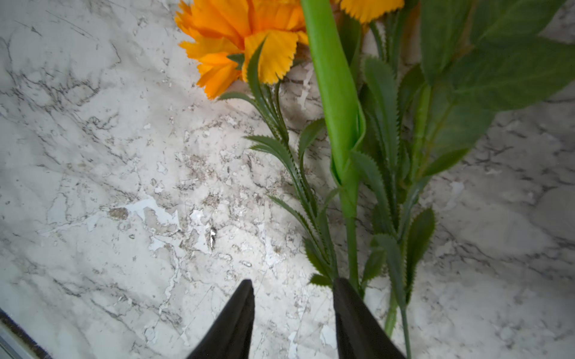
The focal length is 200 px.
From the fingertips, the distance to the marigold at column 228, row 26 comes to 12 centimeters.
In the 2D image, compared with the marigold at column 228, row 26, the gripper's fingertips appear lower.
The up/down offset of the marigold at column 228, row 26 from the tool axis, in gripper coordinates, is 10 centimeters up.
